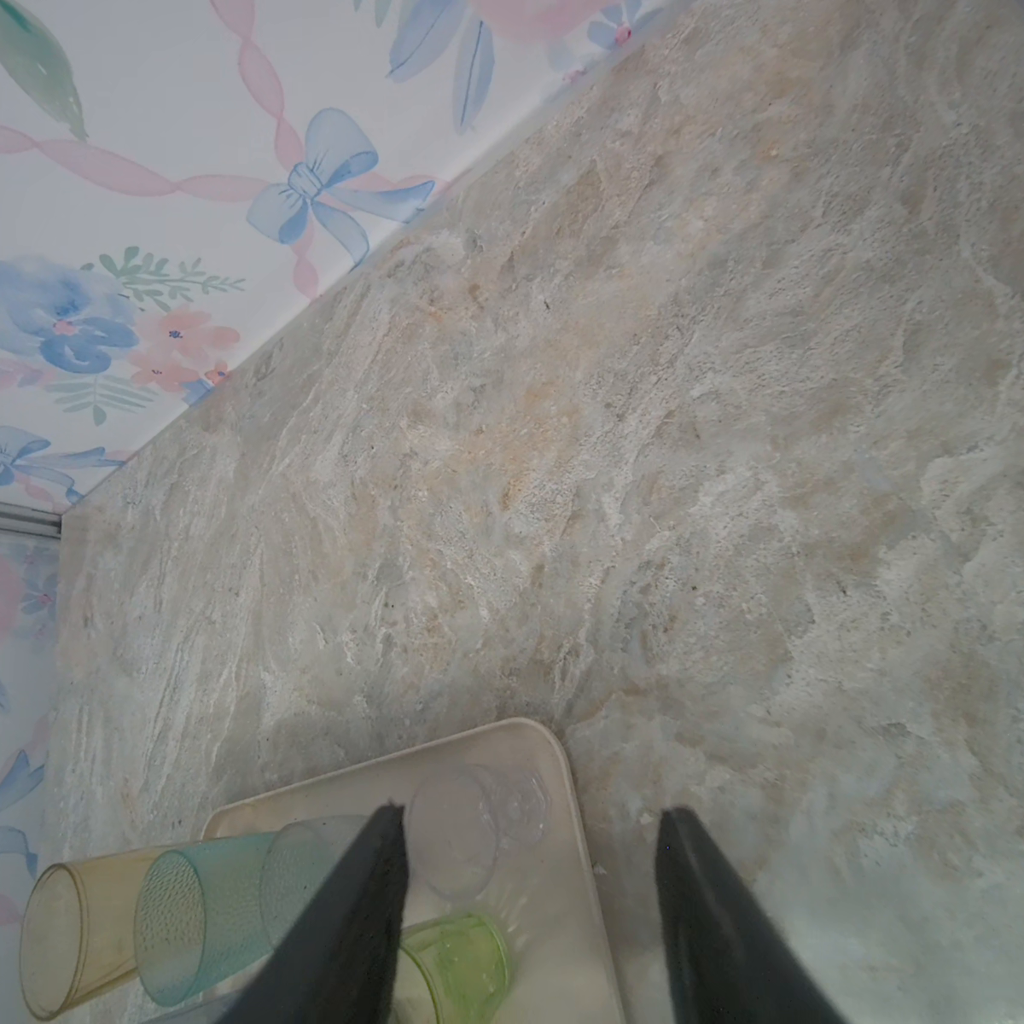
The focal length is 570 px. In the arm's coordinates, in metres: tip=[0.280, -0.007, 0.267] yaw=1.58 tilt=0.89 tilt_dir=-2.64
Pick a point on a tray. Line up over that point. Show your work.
Tray: at (538, 898)
Going straight down, the gripper lands at: (783, 740)
Error right in the picture ≈ -0.155 m
Error up in the picture ≈ -0.094 m
Picture right, in the arm's axes = (cos(yaw), sin(yaw)) = (cos(1.58), sin(1.58)) = (-0.009, 1.000)
Picture up, in the arm's axes = (-sin(yaw), cos(yaw)) = (-1.000, -0.009)
Move = error right × picture right + error up × picture up = -0.155 × (-0.009, 1.000) + (-0.094) × (-1.000, -0.009) = (0.095, -0.154) m
Goal = tip + move = (0.280, -0.007) + (0.095, -0.154) = (0.375, -0.161) m
Length of the move = √(0.095² + (-0.154)²) = 0.181 m
Already lined up (within 0.02 m)? 0.181 ≥ 0.02, so no
